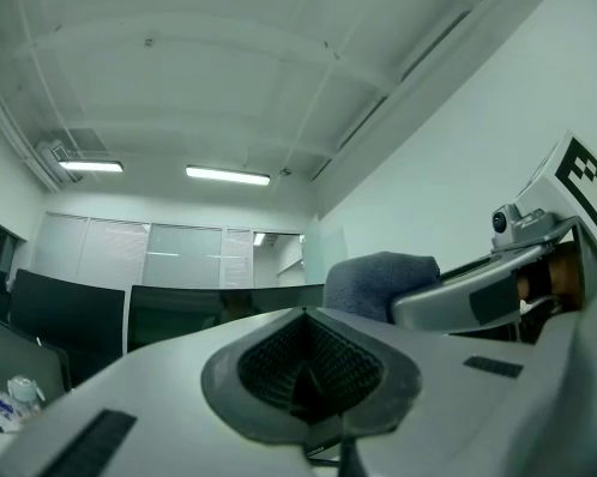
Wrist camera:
Input: Quick one: how much further out is the spot at (312, 176) than the spot at (211, 106)? Roughly is fine.
Output: 6ft
Input: So how far away from us is the spot at (192, 85) in this picture? Roughly is fine.
Output: 5ft
Input: Compute the depth of the spot at (162, 85) in camera coordinates. Roughly is fine.
Output: 5ft
Input: Please compare the spot at (396, 108) and the spot at (275, 291) and say which is nearer to the camera.
Output: The spot at (275, 291)
Input: how far between the spot at (211, 106) and the spot at (236, 240)
Roughly is fine.
Output: 7ft
Input: How far into the scene is the spot at (236, 240), counting from the camera? Roughly is fine.
Output: 9ft
